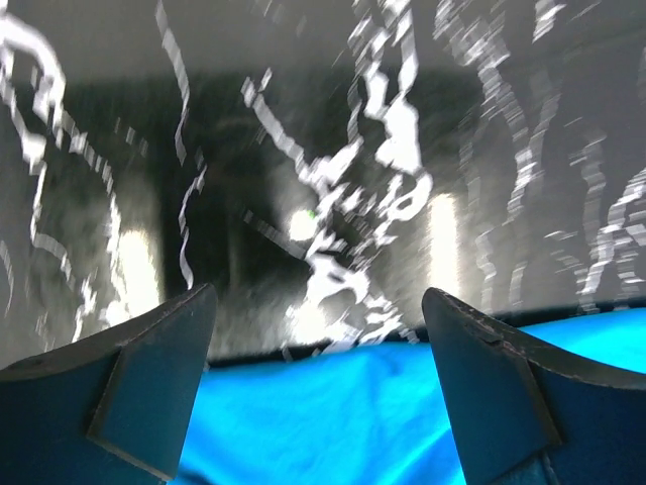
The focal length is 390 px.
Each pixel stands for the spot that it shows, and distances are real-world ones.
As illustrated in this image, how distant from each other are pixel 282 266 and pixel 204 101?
0.238 feet

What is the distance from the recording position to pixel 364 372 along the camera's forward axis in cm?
18.5

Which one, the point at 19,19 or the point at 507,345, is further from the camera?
the point at 19,19

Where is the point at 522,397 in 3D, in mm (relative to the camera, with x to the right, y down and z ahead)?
(40, 31, 79)

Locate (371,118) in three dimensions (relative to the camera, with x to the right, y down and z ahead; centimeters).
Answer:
(2.0, -5.3, 16.4)

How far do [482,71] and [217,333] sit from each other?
0.163m

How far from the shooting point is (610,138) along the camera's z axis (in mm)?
192

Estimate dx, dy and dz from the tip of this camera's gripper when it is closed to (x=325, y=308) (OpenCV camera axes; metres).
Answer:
(0.002, 0.009, 0.031)

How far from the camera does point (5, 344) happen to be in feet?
0.503

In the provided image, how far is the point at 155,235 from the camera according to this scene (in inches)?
6.16

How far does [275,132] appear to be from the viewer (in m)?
0.157

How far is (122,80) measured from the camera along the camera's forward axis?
5.56 inches

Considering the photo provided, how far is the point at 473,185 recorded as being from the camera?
0.596 feet

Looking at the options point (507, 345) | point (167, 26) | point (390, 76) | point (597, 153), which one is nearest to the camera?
point (507, 345)

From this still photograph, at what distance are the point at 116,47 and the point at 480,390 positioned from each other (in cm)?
16.1

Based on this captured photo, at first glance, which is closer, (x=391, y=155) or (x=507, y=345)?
(x=507, y=345)

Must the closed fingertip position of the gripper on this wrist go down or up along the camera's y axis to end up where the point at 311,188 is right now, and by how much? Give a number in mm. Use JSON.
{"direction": "up", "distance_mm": 44}

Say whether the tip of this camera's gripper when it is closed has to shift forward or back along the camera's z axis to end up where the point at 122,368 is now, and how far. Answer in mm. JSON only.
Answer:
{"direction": "back", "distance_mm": 67}

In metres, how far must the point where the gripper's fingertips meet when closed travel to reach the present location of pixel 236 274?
0.040

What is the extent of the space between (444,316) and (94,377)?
10.0 cm

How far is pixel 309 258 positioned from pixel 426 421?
0.342ft

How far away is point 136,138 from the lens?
147mm

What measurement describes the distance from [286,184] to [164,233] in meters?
0.053

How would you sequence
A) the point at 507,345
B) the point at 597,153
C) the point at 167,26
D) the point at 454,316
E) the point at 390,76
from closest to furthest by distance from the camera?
the point at 507,345 → the point at 454,316 → the point at 167,26 → the point at 390,76 → the point at 597,153

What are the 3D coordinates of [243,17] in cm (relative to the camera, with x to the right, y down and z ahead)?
(-3.0, -8.5, 14.5)

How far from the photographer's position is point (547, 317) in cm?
21.0

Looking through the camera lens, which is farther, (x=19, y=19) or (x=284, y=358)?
(x=284, y=358)
